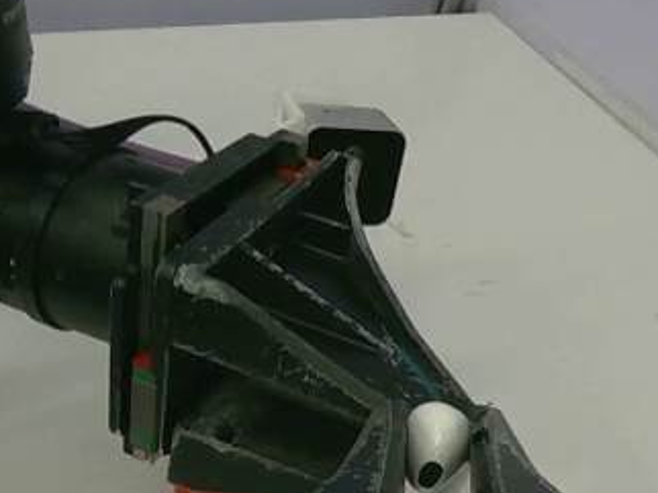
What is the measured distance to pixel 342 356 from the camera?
0.198 m

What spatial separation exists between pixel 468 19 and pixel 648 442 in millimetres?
488

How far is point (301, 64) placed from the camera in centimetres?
64.6

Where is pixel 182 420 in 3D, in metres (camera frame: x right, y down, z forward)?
(-0.038, 0.045, 0.212)

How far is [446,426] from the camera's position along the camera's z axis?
0.137 m

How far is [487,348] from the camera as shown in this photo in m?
0.435

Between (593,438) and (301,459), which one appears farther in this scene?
(593,438)

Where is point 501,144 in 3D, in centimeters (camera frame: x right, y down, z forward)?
(13.2, -7.8, 60.6)

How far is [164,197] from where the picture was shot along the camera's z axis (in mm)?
200

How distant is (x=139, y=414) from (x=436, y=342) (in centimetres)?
24.6

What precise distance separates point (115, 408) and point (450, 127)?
44.3cm

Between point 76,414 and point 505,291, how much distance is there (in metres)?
0.248

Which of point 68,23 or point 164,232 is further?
point 68,23

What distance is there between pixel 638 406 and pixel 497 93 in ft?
1.086

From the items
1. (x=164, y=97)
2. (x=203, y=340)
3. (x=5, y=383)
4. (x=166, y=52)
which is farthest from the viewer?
(x=166, y=52)

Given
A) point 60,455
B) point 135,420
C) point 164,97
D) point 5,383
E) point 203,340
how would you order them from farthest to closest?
point 164,97, point 5,383, point 60,455, point 135,420, point 203,340

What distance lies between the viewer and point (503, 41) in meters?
0.746

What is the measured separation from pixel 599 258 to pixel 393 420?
1.380 ft

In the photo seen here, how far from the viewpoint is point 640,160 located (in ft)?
2.041

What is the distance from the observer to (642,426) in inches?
15.97

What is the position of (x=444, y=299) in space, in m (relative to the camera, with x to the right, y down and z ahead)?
(0.067, 0.031, 0.462)

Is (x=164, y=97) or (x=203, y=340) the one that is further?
(x=164, y=97)

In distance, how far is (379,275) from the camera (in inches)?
8.80
